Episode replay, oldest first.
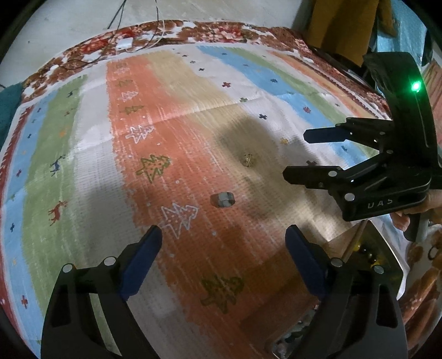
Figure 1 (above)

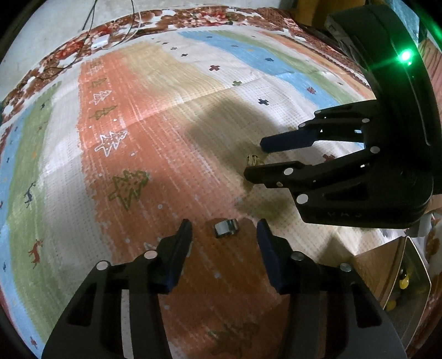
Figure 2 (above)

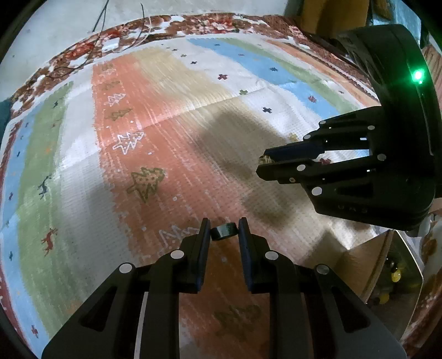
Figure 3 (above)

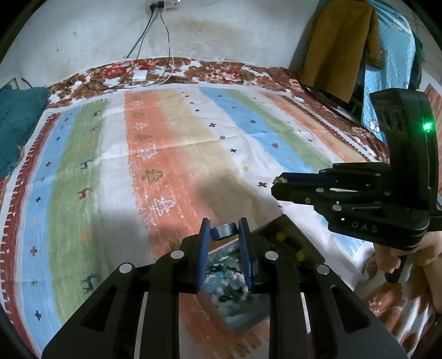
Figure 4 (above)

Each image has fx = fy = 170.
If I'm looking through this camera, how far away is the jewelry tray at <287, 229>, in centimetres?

21.3 cm.

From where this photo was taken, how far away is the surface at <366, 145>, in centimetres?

66.5 cm.

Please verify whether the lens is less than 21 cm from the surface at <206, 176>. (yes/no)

No.

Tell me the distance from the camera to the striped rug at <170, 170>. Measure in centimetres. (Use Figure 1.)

18.4 cm.

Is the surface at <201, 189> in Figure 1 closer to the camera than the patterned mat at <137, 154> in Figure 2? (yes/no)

No.

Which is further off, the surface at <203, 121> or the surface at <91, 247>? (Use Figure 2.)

The surface at <203, 121>.

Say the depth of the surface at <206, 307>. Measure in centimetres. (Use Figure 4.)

16.8 cm.

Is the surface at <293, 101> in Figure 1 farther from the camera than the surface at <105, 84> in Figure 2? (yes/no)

Yes.

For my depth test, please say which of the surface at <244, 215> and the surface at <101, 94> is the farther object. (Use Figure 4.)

The surface at <101, 94>.

